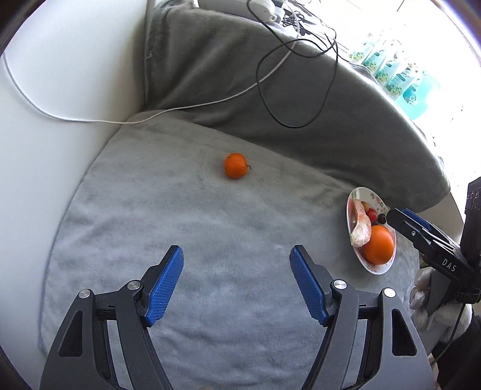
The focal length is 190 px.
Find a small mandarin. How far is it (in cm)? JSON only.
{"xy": [235, 166], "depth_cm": 25.2}
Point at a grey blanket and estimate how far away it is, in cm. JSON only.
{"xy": [210, 234], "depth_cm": 22.7}
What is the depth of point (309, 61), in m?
0.193
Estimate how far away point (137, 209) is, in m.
0.212
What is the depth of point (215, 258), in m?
0.216
